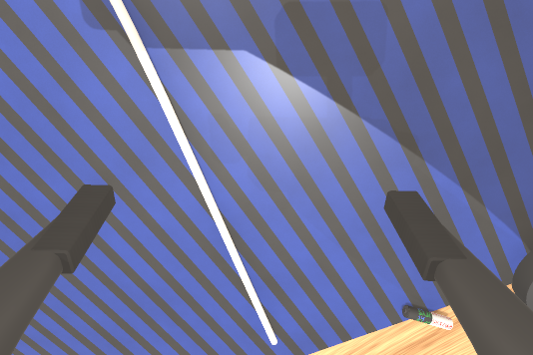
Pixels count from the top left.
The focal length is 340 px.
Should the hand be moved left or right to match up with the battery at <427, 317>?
Right.
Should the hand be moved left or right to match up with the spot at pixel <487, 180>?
Right.
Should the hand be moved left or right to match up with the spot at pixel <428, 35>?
Right.
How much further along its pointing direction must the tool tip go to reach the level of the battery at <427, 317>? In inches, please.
Approximately 4.5 inches.
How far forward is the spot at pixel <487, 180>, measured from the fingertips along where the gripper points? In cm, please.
Approximately 12.6 centimetres.
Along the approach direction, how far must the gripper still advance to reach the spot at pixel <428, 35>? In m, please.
Approximately 0.128 metres.
